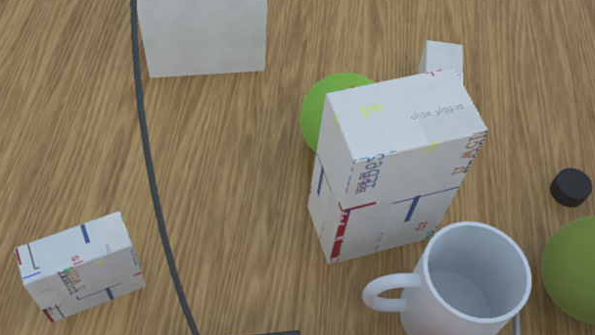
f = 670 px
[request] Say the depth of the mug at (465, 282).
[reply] 0.549 meters
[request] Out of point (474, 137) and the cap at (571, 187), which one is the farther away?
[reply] the cap at (571, 187)
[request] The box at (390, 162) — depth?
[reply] 0.432 meters
